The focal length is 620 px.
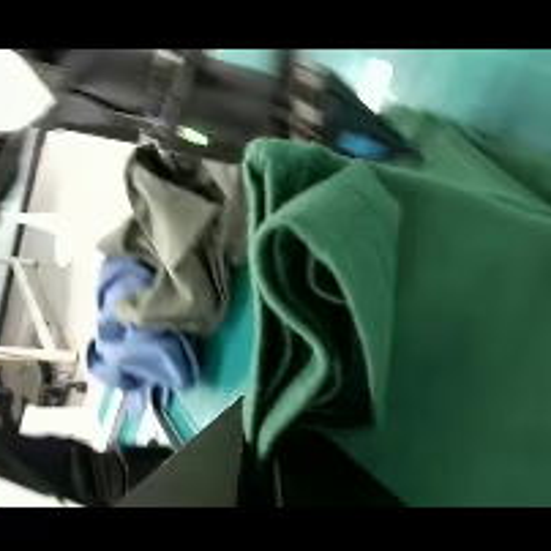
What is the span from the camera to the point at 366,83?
0.579 m

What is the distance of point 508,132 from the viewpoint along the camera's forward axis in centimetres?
46.1

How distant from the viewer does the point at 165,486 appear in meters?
0.131

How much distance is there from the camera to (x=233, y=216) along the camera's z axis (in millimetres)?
689

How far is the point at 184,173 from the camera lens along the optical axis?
0.702 meters

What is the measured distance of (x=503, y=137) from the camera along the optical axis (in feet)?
1.521

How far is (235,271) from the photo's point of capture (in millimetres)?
704

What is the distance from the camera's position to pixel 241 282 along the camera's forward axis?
2.285ft
